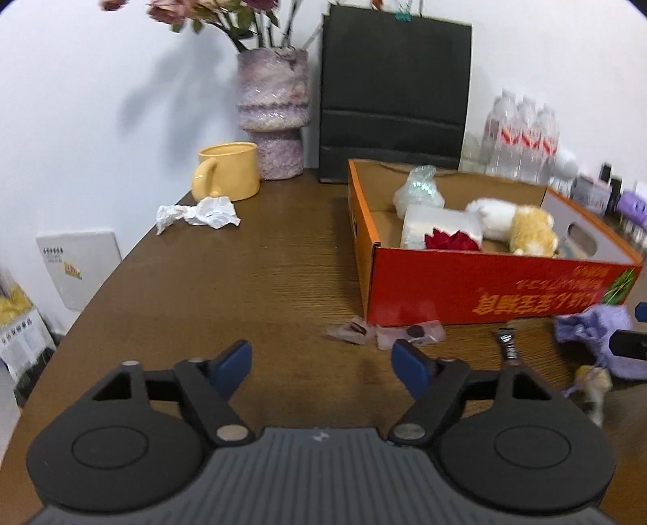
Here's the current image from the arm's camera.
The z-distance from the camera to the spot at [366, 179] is 37.7 cm.
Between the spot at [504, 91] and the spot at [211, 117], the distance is 62.5 cm.
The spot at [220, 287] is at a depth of 26.4 cm.
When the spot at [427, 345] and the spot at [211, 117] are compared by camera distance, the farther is the spot at [211, 117].
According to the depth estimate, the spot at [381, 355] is 20.1 cm from the camera.
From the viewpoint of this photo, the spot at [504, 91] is 47.2 cm away.
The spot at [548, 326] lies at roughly 21.7 cm from the camera.
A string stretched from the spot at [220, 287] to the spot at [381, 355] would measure 15.4 cm.
